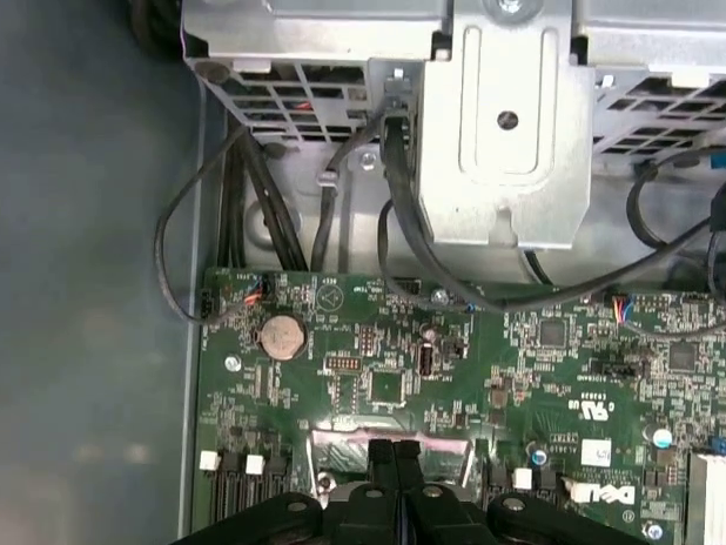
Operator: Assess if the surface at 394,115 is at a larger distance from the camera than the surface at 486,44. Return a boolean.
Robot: true
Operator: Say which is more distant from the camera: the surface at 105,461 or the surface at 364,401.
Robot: the surface at 364,401
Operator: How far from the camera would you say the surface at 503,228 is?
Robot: 5.2 inches
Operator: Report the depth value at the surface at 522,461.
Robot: 8.2 inches
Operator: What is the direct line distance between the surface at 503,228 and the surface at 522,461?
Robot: 5.1 inches
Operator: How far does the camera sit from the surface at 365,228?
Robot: 9.1 inches
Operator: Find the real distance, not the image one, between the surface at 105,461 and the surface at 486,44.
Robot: 6.9 inches
